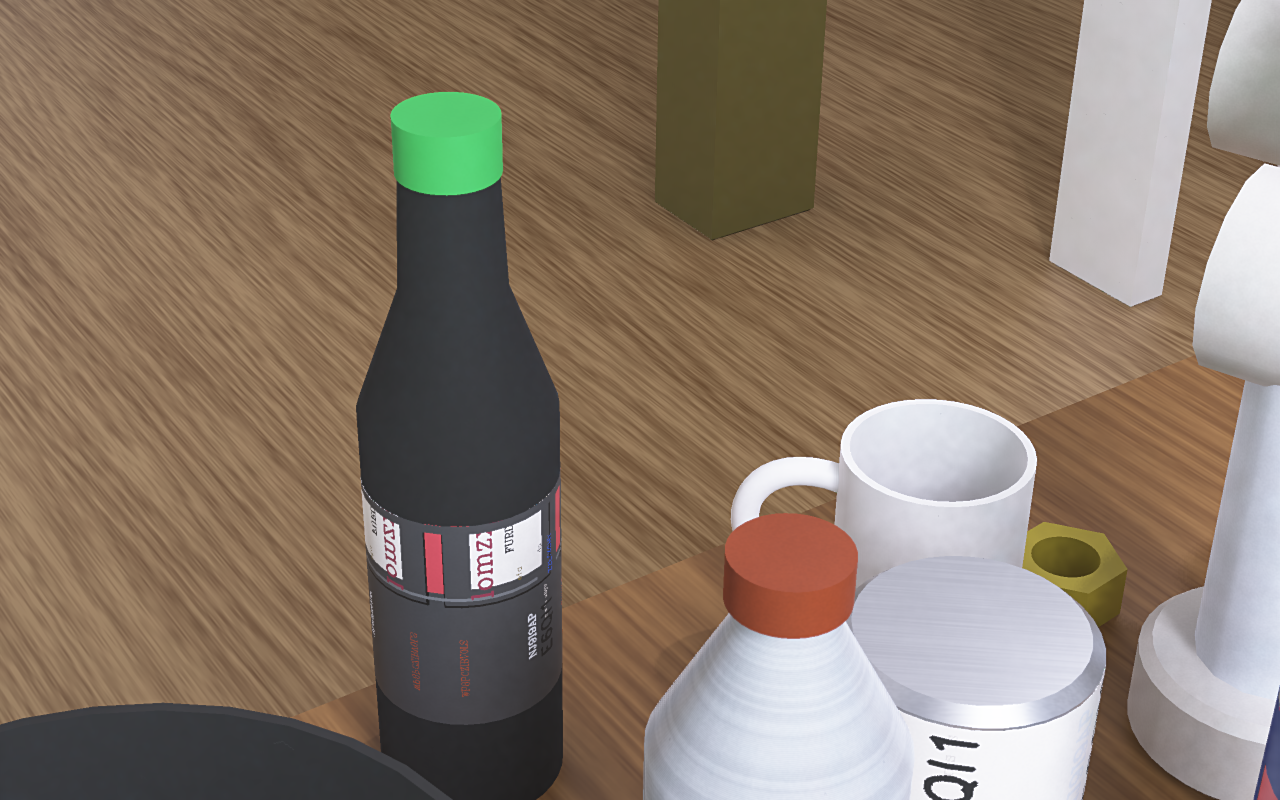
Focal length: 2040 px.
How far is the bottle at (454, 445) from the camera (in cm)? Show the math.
True size ≈ 5.8 cm
Opposite edges: (359, 447), (559, 444)
Apparent size = √((559 - 359)² + (447 - 444)²) = 200 px
Distance = focal length · true size / apparent size = 2040 · 5.8 / 200 = 59.2 cm
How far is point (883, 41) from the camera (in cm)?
280.0
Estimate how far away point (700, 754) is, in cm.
46.8
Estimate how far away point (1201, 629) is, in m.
0.666
